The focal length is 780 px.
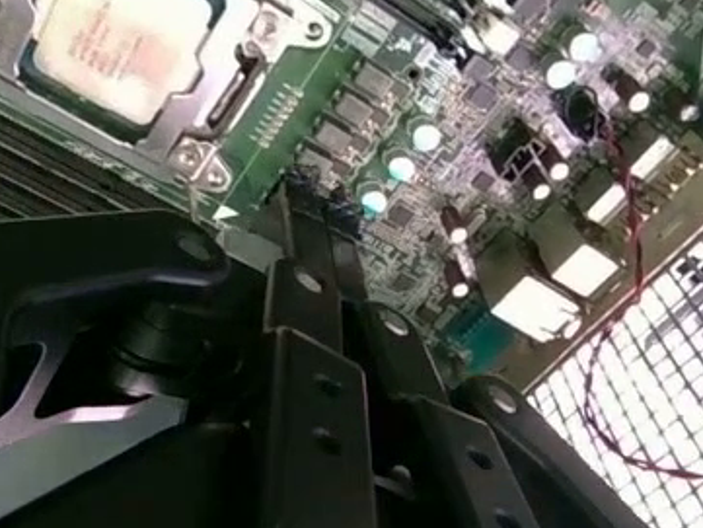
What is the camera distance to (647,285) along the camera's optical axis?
0.237m

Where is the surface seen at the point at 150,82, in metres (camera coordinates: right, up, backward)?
(-0.058, 0.052, -0.219)

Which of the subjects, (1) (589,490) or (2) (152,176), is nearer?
(1) (589,490)

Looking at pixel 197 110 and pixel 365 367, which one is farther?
pixel 197 110

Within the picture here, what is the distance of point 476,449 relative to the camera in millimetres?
96

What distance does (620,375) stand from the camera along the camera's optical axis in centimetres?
23.0

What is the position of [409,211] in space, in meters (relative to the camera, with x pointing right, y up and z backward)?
(0.018, 0.017, -0.259)

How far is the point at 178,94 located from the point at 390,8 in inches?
2.54

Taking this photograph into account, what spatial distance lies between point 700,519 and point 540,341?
0.257ft

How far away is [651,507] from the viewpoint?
20.0 centimetres

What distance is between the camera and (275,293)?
0.371ft

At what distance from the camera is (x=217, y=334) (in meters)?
0.111

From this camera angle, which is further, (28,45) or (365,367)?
(28,45)

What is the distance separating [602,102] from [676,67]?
0.022 m

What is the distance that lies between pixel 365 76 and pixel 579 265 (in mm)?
86

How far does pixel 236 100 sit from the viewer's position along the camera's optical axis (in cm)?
22.8

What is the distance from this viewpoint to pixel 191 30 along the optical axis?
21.1cm

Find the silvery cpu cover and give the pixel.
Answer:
(6, 4)
